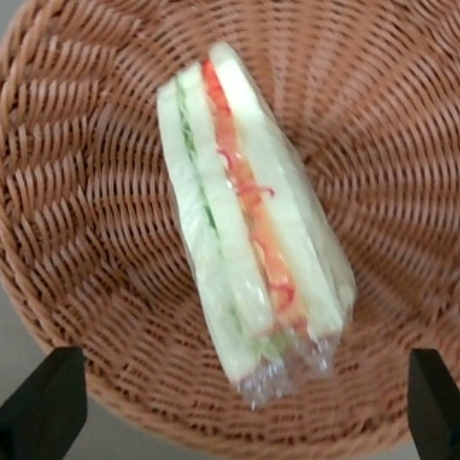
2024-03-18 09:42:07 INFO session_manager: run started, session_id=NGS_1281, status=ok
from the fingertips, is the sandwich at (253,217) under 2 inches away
no
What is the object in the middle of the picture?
It is a sandwich in clear plastic wrapping.
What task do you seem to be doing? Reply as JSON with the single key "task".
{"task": "picking up or placing a wrapped sandwich in a wicker basket"}
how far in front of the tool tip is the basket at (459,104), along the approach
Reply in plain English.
Roughly 5.5 inches.
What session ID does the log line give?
The session ID in the log line is NGS_1281.
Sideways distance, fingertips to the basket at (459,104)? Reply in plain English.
Around 4.0 inches right.
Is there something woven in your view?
Yes, there is.
